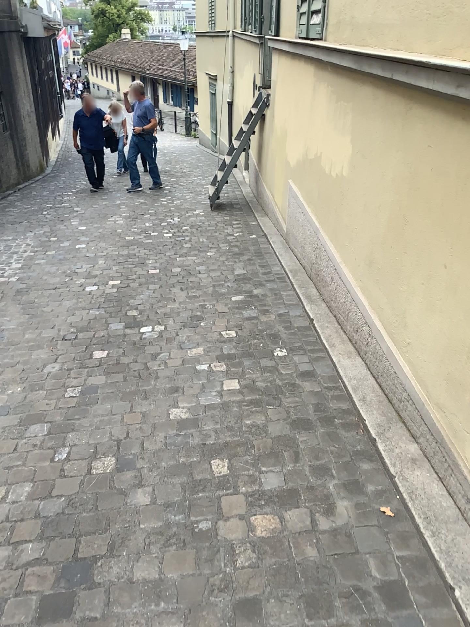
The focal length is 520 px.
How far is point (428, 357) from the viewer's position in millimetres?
1962

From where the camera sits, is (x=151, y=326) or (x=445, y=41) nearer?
(x=445, y=41)

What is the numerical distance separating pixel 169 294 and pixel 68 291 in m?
0.82

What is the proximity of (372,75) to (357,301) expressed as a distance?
111 centimetres

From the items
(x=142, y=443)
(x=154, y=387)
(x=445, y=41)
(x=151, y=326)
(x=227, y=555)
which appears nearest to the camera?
(x=227, y=555)

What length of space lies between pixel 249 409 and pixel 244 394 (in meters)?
0.13

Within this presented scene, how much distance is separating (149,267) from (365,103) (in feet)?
8.25

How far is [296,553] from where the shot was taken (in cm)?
163

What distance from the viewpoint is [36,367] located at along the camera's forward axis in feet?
9.48

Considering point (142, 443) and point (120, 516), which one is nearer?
point (120, 516)

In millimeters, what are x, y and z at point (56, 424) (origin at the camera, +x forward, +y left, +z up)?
(2369, 809, -533)

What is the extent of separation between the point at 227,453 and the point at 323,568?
645 mm

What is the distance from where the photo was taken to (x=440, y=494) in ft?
5.75

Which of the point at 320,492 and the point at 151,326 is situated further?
the point at 151,326

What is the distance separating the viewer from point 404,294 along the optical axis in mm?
2158

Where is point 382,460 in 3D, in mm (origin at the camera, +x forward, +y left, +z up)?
(1984, -564, -586)

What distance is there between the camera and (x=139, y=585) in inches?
61.1

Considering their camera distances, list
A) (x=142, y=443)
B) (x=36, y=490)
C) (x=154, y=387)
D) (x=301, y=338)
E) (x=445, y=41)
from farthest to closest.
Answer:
1. (x=301, y=338)
2. (x=154, y=387)
3. (x=142, y=443)
4. (x=36, y=490)
5. (x=445, y=41)

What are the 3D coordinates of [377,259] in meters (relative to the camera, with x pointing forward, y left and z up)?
(2.49, -0.69, 0.23)

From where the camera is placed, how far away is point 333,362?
2762mm

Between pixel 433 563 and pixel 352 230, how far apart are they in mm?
1802

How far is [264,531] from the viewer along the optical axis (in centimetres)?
172

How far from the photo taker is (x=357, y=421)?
2.24 m
